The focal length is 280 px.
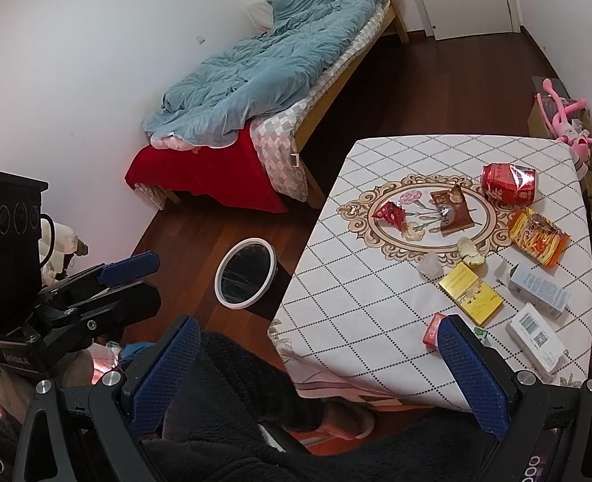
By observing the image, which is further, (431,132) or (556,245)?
(431,132)

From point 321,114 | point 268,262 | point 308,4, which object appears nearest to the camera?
point 268,262

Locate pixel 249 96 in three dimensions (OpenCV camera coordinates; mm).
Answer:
(-170, -500, 891)

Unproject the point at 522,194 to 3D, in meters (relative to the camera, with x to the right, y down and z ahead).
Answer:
(0.375, -0.077, 0.357)

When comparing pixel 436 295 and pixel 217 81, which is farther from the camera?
pixel 217 81

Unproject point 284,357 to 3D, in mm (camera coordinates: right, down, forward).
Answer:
(-24, 215, 494)

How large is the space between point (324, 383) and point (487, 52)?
7.391 ft

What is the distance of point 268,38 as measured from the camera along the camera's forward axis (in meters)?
1.894

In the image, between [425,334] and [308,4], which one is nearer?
[425,334]

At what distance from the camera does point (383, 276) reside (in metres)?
0.464

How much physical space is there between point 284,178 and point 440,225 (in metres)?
0.672

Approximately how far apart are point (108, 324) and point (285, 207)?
1.146m

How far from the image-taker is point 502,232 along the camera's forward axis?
385 millimetres

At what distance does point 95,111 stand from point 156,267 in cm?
204.3

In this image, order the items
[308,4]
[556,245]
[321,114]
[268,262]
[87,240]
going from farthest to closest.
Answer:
1. [308,4]
2. [87,240]
3. [321,114]
4. [268,262]
5. [556,245]

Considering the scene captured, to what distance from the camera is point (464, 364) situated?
7.6cm

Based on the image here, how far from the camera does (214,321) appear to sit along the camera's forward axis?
1191 millimetres

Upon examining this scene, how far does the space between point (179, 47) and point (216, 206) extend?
1534 mm

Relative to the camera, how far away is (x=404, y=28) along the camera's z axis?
1856 millimetres

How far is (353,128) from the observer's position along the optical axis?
1495 mm

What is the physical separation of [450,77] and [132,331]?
2.523m

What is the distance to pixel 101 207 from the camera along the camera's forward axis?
5.446 ft

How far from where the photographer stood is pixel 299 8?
1887mm
